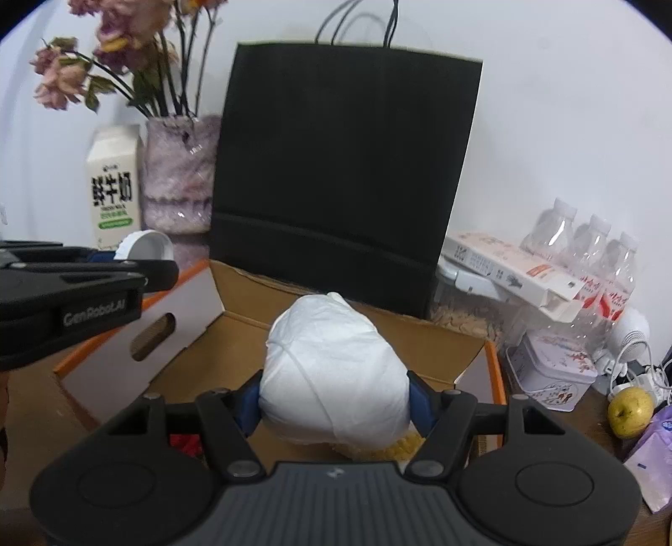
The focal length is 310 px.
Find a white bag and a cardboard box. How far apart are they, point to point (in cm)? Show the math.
White bag: at (334, 384), depth: about 11.7 cm
Cardboard box: at (229, 351), depth: about 31.7 cm
Difference in the image plane: about 11.5 cm
Depth difference = 31.7 - 11.7 = 20.0 cm
Distance = sqrt(difference in the image plane^2 + depth difference^2) = sqrt(11.5^2 + 20.0^2) = 23.1 cm
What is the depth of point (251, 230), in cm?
31.9
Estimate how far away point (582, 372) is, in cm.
27.1
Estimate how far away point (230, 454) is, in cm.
6.0
